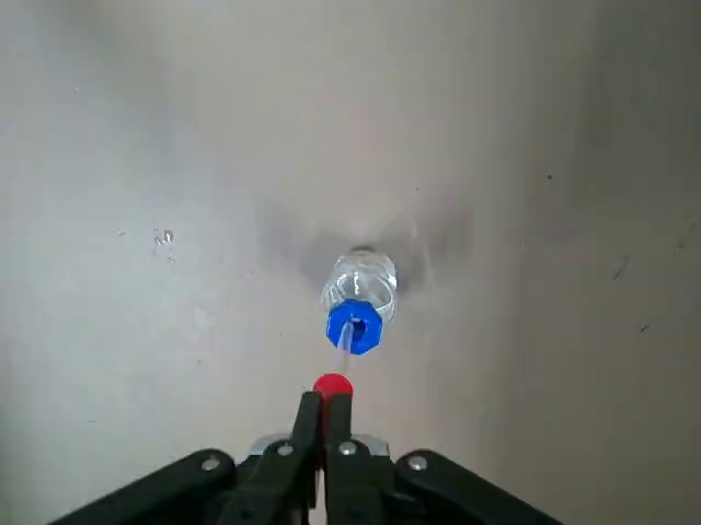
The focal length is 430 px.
Query: How far should the end effector advance along its axis to be level with the bottle, in mm? Digits only.
Result: 129
Query: Tell me the horizontal and vertical moves to align the end effector with the bottle. (in mm) Digits only. Positive means right and up.
Result: +12, +19
